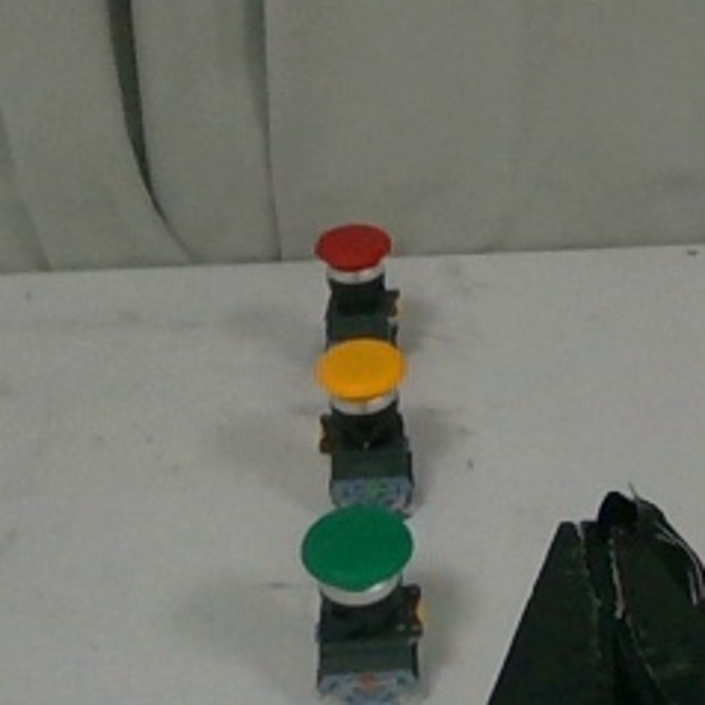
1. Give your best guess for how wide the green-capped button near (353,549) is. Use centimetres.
3.7 centimetres.
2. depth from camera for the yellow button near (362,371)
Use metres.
0.490 metres.
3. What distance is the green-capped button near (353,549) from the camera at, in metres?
0.407 metres.
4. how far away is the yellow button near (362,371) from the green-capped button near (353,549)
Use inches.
3.9 inches.
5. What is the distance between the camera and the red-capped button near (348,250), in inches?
23.0 inches.
